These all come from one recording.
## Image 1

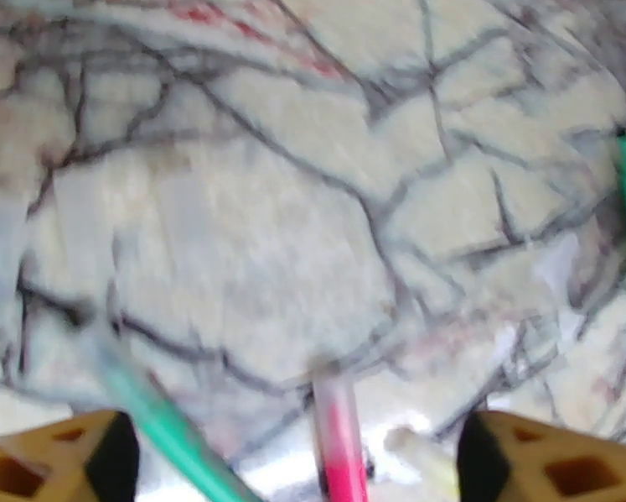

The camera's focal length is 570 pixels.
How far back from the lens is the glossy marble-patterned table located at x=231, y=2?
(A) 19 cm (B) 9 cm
A
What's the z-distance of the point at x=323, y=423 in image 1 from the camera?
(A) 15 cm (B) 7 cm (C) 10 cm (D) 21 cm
D
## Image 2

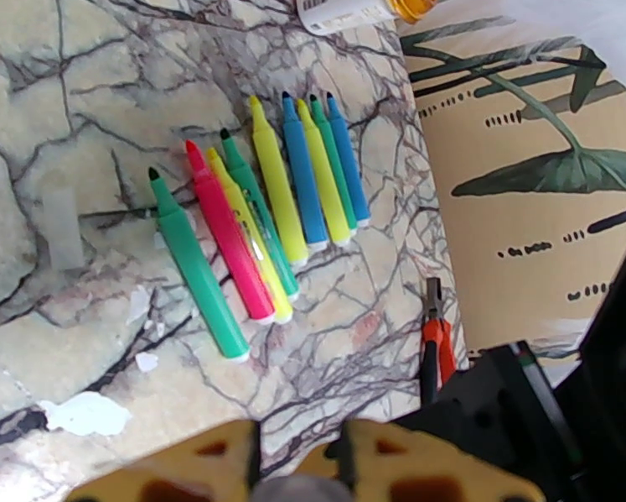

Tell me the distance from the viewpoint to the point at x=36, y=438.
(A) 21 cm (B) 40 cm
A
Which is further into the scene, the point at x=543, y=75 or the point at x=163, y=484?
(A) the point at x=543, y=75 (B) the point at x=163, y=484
A
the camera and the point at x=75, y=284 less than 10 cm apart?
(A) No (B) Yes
A
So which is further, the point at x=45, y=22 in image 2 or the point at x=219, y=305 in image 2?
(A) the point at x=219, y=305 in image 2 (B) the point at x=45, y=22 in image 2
A
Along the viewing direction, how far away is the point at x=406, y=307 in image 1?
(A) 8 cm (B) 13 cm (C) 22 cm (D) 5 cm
C
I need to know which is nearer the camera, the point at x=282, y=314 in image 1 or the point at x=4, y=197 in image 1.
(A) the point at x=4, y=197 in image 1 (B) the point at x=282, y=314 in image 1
A
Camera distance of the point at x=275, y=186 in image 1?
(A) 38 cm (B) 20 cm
B
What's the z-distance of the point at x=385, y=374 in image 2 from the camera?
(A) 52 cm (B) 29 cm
A
